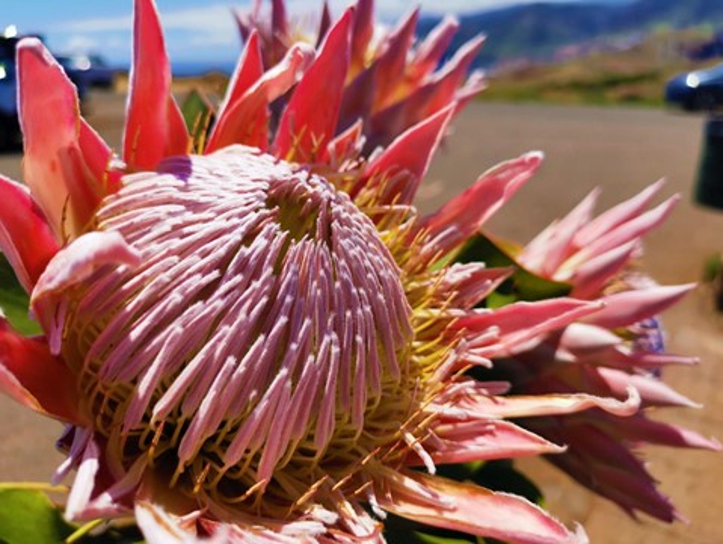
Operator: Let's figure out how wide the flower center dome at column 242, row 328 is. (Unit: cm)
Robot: 8.9
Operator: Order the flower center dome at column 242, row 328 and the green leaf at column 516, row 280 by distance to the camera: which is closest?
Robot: flower center dome
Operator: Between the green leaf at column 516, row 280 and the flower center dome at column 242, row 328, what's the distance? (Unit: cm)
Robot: 11.5
